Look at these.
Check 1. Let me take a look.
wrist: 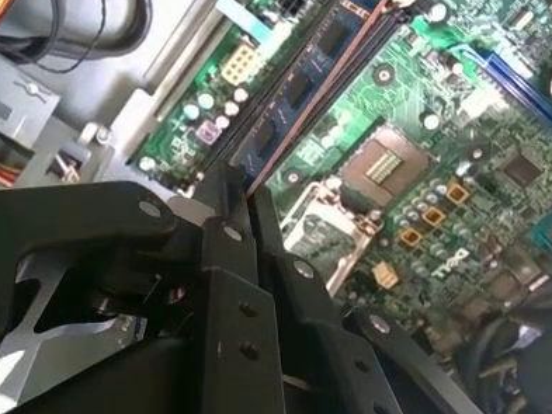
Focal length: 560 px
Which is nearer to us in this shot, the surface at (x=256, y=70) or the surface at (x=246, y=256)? surface at (x=246, y=256)
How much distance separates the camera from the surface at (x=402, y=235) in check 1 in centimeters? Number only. 34.9
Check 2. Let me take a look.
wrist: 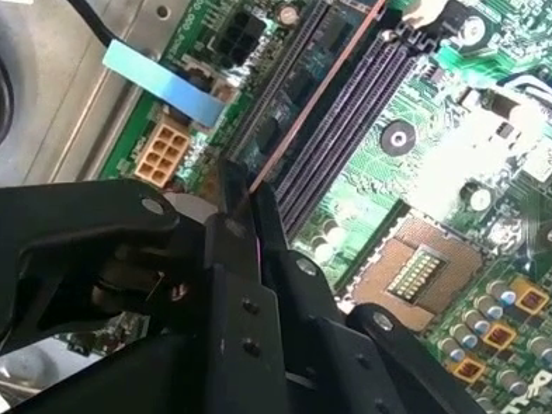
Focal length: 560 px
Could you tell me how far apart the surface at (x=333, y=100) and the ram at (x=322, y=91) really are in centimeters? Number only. 0.4
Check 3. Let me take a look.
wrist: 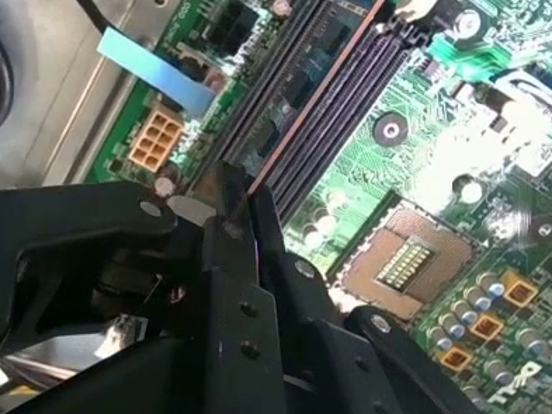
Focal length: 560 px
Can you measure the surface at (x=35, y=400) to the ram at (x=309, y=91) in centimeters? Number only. 13.3
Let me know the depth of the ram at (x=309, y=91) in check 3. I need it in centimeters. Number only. 17.7
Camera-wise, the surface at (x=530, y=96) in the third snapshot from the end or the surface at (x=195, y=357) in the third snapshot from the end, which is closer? surface at (x=195, y=357) in the third snapshot from the end
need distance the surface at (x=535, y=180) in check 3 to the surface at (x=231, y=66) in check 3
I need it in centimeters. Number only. 11.8
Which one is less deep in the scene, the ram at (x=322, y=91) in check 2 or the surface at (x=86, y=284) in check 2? surface at (x=86, y=284) in check 2
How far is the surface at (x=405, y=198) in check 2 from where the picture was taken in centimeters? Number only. 20.0
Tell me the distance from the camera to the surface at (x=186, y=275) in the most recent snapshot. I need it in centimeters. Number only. 11.3
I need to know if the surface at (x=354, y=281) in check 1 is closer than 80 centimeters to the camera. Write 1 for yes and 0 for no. 1
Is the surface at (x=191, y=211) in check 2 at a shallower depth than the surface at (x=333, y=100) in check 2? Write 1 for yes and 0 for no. 1
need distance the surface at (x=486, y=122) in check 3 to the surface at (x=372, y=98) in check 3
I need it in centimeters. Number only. 4.3
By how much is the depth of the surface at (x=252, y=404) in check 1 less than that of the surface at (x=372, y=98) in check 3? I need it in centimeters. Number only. 11.1
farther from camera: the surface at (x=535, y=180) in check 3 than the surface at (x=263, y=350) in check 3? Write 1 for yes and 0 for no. 1
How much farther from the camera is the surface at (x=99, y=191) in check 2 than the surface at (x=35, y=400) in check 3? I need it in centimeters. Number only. 3.7
